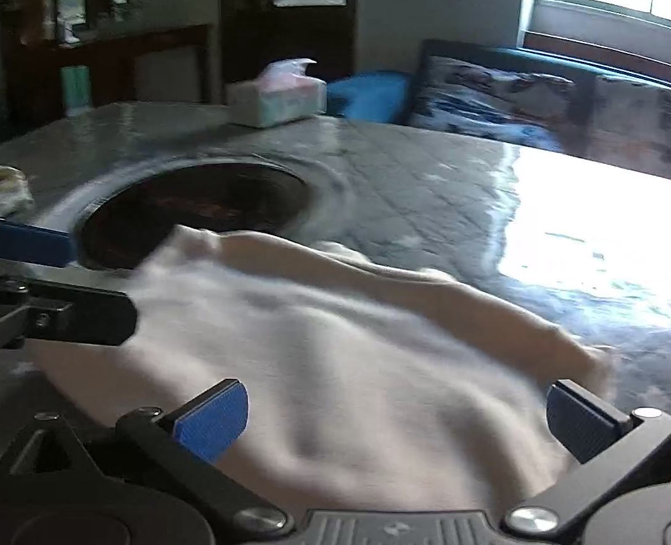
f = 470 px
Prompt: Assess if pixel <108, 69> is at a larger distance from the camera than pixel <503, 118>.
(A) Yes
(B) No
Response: A

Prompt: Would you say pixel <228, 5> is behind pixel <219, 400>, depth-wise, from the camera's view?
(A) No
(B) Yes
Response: B

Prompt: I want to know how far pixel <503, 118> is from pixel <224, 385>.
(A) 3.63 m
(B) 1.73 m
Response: B

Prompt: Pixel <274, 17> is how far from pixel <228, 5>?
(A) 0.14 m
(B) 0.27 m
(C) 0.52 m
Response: B

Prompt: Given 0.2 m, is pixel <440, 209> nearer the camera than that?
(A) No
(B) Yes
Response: A

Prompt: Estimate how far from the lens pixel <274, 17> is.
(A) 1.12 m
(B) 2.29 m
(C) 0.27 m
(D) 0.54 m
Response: B

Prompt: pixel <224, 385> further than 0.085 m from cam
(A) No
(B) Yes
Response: B

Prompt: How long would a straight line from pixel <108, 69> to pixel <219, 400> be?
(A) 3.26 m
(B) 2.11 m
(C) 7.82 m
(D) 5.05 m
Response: A

